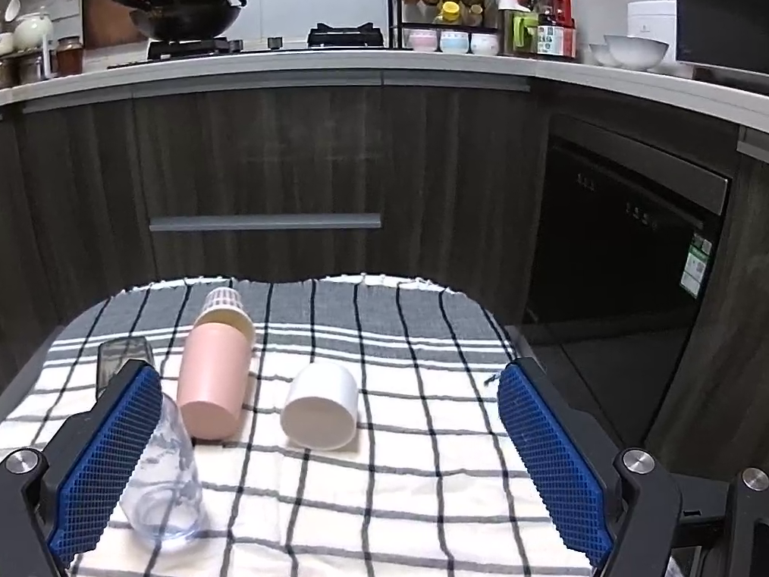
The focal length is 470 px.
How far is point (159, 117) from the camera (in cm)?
104.3
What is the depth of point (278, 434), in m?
0.42
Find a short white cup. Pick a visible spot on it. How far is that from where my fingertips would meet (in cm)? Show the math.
Where the fingertips would meet: pixel (333, 366), depth ≈ 12.9 cm
Short white cup: pixel (320, 404), depth ≈ 38.2 cm
Ahead = object depth - fingertip depth = 38.2 - 12.9 = 25.3 cm
Right of the fingertips ≈ -0.9 cm
Down from the fingertips ≈ 10.6 cm
Total distance = sqrt(ahead^2 + right^2 + down^2) = sqrt(25.3^2 + (-0.9)^2 + 10.6^2) = 27.4 cm
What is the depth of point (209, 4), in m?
1.12
